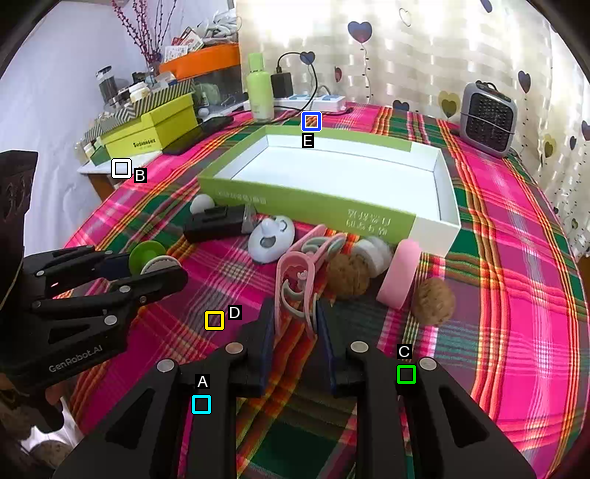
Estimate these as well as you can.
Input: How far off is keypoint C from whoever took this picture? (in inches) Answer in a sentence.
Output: The depth is 2.5 inches.
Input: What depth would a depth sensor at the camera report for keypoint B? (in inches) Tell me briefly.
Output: 16.4 inches.
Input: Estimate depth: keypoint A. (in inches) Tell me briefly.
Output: Close to 1.9 inches.
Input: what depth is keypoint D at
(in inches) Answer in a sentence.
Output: Keypoint D sits about 5.7 inches away.
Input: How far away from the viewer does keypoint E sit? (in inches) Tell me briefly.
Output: 14.8 inches, roughly.
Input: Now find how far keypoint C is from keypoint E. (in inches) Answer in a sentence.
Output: It comes to 16.6 inches.
